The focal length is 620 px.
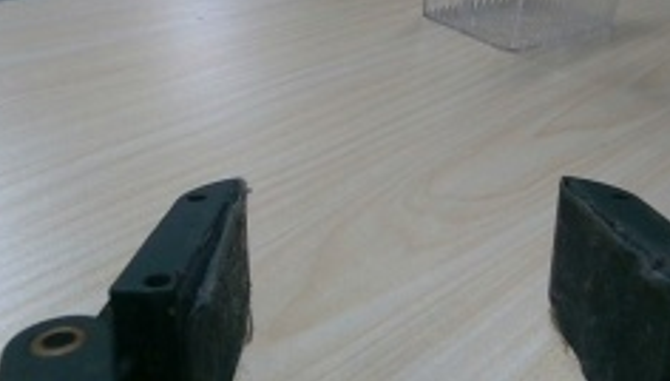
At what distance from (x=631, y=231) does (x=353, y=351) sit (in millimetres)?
101

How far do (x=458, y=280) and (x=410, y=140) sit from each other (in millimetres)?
86

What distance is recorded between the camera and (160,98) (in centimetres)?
28.9

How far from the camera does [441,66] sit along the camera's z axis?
1.079ft

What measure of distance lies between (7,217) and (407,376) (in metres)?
0.144

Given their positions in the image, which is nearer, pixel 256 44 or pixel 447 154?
pixel 447 154

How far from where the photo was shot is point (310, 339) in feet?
0.557

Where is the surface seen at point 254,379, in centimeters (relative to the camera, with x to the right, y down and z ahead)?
(-2.0, 4.8, 15.8)

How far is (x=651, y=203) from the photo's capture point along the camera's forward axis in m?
0.229

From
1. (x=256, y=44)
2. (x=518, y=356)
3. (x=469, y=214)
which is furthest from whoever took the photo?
(x=256, y=44)

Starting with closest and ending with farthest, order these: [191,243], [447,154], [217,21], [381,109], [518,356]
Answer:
[191,243]
[518,356]
[447,154]
[381,109]
[217,21]

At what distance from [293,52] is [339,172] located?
12.5 centimetres

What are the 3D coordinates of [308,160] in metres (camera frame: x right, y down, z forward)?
(-0.010, -0.012, 0.246)

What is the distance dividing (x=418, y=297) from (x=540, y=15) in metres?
0.223

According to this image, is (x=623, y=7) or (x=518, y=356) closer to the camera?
(x=518, y=356)

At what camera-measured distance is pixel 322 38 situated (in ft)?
1.179

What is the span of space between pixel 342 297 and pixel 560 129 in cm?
14.8

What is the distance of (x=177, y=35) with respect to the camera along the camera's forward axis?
14.11 inches

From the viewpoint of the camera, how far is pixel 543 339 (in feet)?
0.564

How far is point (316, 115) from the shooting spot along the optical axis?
27.9 cm

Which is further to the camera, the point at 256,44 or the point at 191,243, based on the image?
the point at 256,44

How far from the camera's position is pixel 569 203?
0.092 m

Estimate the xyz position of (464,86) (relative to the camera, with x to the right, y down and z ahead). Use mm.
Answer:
(66, -53, 309)
